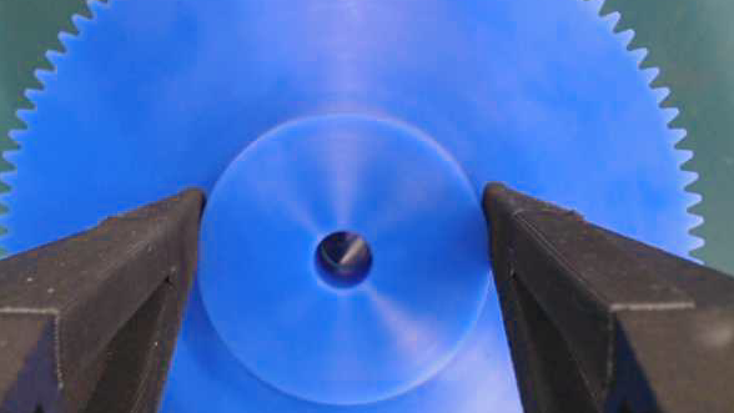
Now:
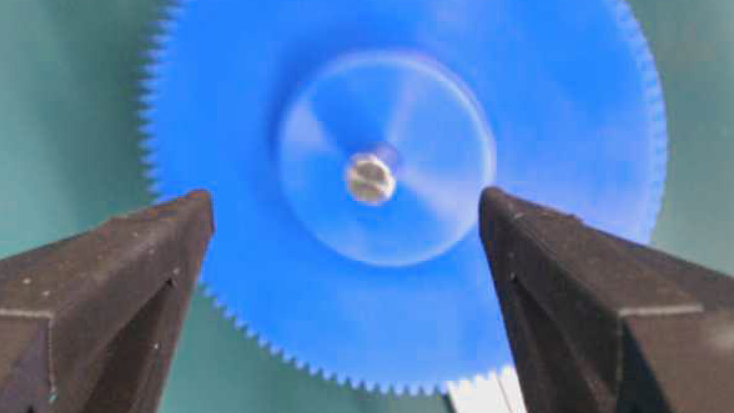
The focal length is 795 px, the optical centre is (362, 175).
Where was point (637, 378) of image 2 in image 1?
on the gripper
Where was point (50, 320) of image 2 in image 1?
on the gripper
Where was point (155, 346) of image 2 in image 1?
on the gripper
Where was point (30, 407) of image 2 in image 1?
on the gripper
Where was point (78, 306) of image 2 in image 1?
on the gripper
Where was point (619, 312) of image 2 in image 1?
on the gripper
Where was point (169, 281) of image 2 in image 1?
on the gripper
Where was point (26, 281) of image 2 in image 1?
on the gripper
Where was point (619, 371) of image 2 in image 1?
on the gripper
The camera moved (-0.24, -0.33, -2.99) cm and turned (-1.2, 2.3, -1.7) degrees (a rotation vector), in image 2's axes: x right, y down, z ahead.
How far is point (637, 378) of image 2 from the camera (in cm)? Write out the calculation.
Match in image 1: it moves with the camera, so can't triangulate
Depth by eye ≈ 8.9 cm
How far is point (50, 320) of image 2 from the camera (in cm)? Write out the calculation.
Match in image 1: it moves with the camera, so can't triangulate
Depth by eye ≈ 9.9 cm
